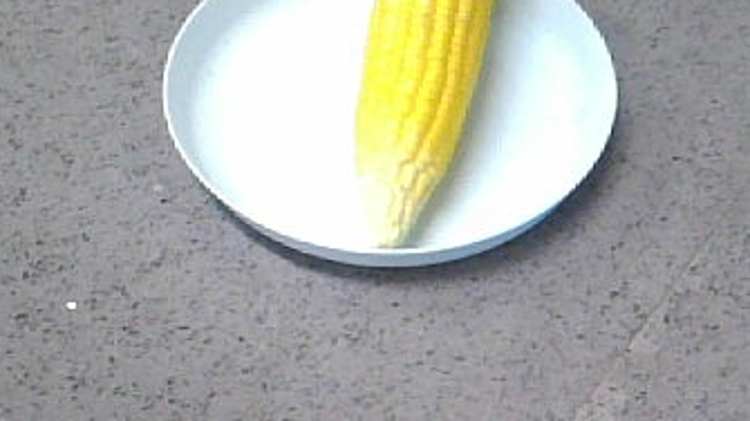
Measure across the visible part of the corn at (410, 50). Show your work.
Actual size ≈ 4.5 cm
Edges: (368, 42), (479, 65)
Size in the image = √((479 - 368)² + (65 - 42)²) = 113 px
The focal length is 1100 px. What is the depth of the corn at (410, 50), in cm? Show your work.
Depth = focal length · actual size / size in the image = 1100 · 4.5 / 113 = 43.8 cm
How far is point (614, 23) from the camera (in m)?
0.503
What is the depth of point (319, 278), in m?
0.422
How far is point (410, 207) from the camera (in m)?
0.412
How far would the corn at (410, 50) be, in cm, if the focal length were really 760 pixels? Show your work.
Depth = focal length · actual size / size in the image = 760 · 4.5 / 113 = 30.3 cm
